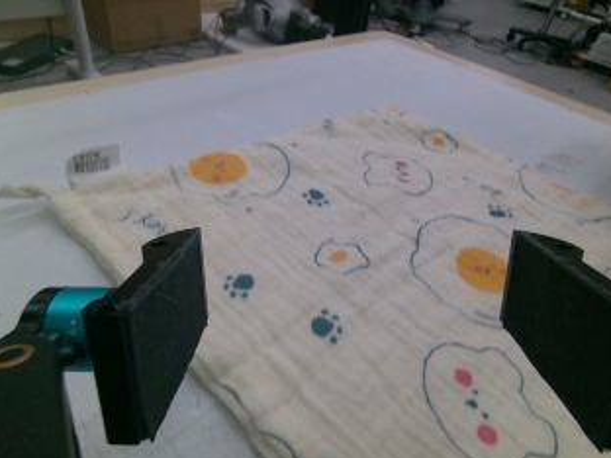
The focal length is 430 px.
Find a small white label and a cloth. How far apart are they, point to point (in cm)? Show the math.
Small white label: at (94, 161), depth ≈ 25.8 cm
Cloth: at (357, 214), depth ≈ 25.8 cm
Gap across the image ≈ 16.3 cm
Depth gap = 25.8 - 25.8 = 0.0 cm
Straight-line distance = sqrt(gap across the image^2 + depth gap^2) = sqrt(16.3^2 + 0.0^2) = 16.3 cm
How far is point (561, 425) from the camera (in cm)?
16.7
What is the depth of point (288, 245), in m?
0.229
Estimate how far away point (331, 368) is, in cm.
17.5
